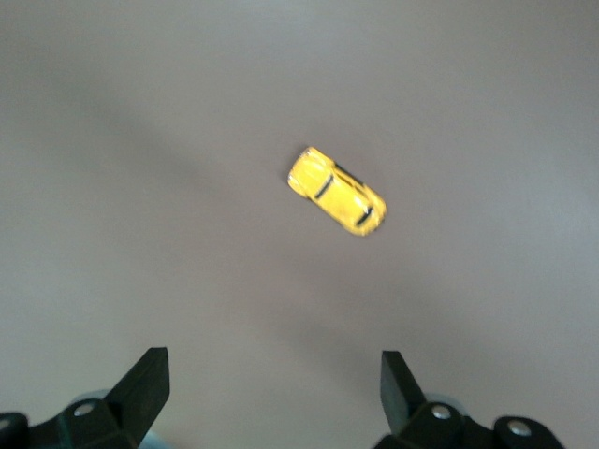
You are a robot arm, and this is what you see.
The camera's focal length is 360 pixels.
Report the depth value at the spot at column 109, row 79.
around 38.2 centimeters
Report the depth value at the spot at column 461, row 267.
around 38.7 centimeters
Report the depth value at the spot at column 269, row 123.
around 37.4 centimeters
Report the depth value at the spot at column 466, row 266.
around 38.6 centimeters
